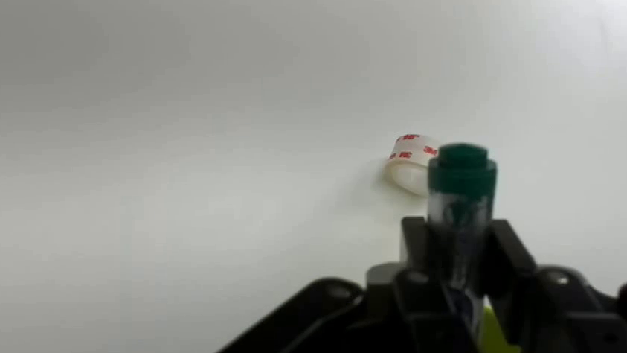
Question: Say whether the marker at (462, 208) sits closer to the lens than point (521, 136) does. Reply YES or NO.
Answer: YES

